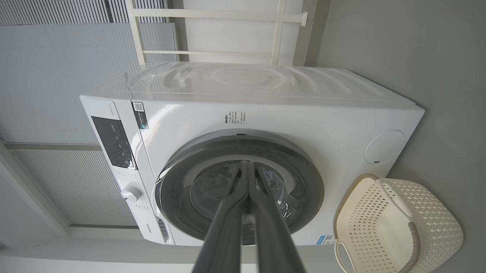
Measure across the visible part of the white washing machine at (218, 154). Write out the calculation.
Physical size ≈ 75.1 cm
Edges: (103, 151), (394, 161)
Size in pixels = √((394 − 103)² + (161 − 151)²) = 291 px
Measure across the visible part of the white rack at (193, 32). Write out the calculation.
Physical size ≈ 77.3 cm
Edges: (132, 32), (281, 32)
Size in pixels = 281 − 132 = 149 px
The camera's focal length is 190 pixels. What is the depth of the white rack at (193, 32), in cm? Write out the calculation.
Depth = focal length × physical size ÷ size in pixels = 190 × 77.3 ÷ 149 = 98.6 cm
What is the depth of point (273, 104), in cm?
39.9
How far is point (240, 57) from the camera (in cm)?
109.9
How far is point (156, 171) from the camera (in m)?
0.491
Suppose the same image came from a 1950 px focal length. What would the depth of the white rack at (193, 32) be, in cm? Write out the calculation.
Depth = focal length × physical size ÷ size in pixels = 1950 × 77.3 ÷ 149 = 1011.6 cm
